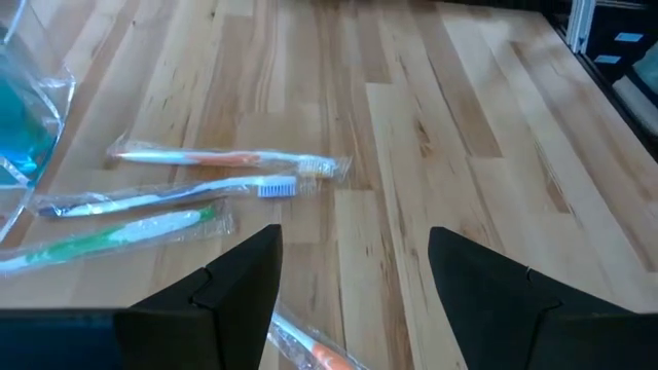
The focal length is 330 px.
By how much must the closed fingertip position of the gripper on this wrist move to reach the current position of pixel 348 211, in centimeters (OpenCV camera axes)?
(0.4, 0.0, 16.6)

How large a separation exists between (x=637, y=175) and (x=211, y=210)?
0.42 meters

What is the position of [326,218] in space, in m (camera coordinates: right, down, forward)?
(-0.004, 0.024, 0.269)

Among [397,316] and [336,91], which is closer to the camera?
[397,316]

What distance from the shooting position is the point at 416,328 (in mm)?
230

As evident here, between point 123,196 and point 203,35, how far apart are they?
0.22m

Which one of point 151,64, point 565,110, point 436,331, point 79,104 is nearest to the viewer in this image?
point 436,331

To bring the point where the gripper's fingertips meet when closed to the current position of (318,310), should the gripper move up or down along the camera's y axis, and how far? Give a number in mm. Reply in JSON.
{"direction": "down", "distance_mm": 65}

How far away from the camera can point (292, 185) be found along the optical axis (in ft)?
0.91

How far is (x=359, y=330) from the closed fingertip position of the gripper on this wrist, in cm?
13.8

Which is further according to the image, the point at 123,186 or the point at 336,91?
the point at 336,91

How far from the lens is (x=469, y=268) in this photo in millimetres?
81

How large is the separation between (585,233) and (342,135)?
236 mm

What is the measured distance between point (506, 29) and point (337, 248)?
0.44m

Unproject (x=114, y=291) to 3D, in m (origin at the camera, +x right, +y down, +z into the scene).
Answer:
(-0.143, 0.068, 0.217)

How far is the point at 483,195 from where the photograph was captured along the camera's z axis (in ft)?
0.99

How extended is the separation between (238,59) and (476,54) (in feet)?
1.00

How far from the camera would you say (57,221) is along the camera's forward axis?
23.8 centimetres

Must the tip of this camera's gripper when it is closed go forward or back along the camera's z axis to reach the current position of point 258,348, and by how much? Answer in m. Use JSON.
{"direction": "back", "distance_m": 0.034}

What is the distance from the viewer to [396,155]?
318 millimetres

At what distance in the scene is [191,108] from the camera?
317mm

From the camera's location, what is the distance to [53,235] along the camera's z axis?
0.763 ft

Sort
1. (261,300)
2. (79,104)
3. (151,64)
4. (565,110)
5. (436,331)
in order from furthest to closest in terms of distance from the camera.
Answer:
(565,110) → (151,64) → (79,104) → (436,331) → (261,300)

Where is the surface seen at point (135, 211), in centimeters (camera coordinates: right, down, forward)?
(-14.9, 1.8, 25.1)

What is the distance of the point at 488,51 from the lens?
1.453 feet

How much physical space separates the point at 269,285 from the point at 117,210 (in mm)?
222

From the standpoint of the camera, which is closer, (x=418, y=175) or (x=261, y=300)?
(x=261, y=300)
